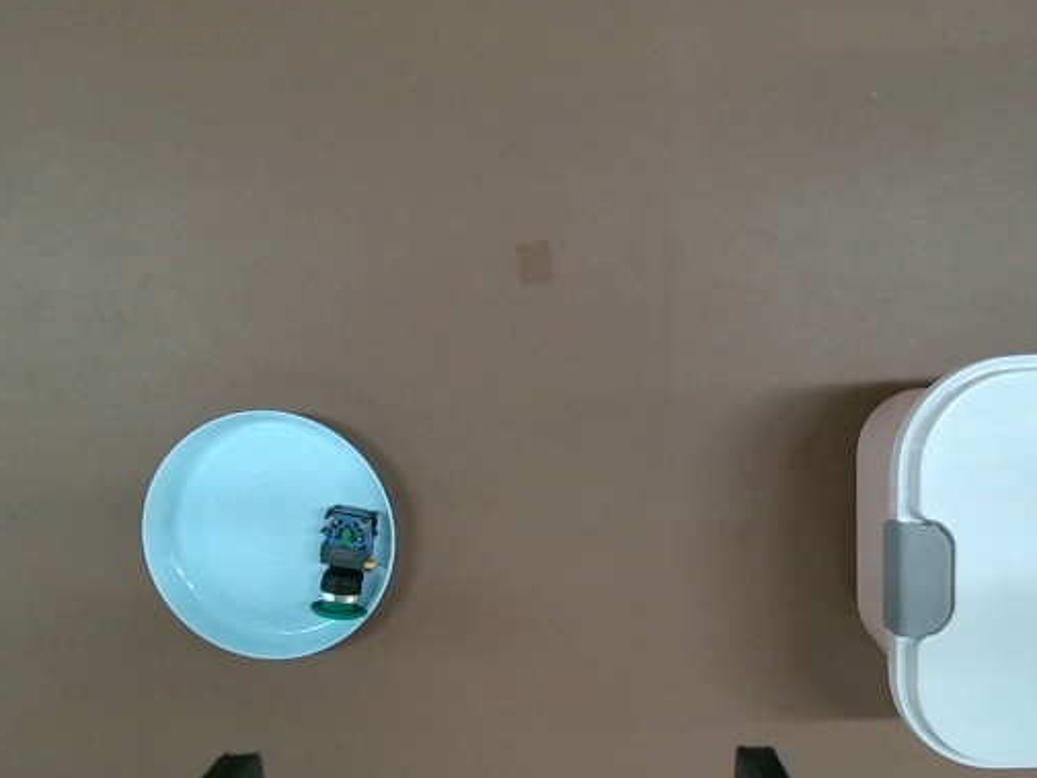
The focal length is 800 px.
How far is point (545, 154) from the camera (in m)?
0.555
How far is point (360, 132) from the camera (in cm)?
55.5
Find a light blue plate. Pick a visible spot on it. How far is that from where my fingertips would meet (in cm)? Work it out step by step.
Where the fingertips would meet: at (504, 763), depth ~ 16.4 cm
Light blue plate: at (241, 495), depth ~ 58.9 cm
Forward = object depth - fingertip depth = 58.9 - 16.4 = 42.5 cm
Right of the fingertips ~ -22.2 cm
Down from the fingertips ~ -3.8 cm
Straight-line distance = sqrt(forward**2 + right**2 + down**2) = sqrt(42.5**2 + (-22.2)**2 + (-3.8)**2) = 48.1 cm
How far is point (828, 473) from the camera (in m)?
0.582
